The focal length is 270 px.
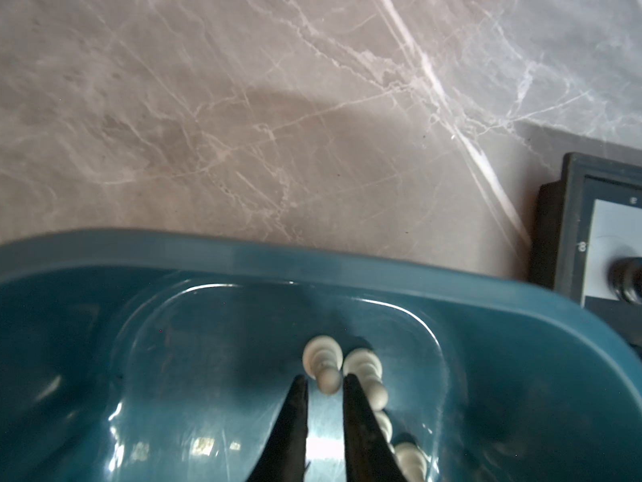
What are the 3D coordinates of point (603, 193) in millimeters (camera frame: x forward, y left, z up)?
(105, -113, 18)

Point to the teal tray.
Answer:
[535, 333]

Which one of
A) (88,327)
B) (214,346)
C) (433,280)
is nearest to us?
(433,280)

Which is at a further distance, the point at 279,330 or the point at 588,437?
the point at 279,330

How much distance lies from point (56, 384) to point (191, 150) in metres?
0.082

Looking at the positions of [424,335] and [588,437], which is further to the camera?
[424,335]

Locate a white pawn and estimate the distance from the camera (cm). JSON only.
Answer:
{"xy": [323, 360], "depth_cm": 10.3}

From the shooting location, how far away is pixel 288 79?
11.1cm

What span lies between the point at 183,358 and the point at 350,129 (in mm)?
108

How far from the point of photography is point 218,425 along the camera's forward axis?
107 millimetres

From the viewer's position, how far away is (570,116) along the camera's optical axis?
0.412 ft

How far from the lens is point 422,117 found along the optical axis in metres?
0.117

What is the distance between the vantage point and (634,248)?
10.6cm

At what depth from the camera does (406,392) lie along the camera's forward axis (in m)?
0.113

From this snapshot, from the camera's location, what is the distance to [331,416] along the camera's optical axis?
0.112 meters

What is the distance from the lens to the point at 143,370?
102mm

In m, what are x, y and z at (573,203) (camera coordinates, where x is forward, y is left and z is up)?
(0.102, -0.098, 0.014)

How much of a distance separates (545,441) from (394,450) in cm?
5.5
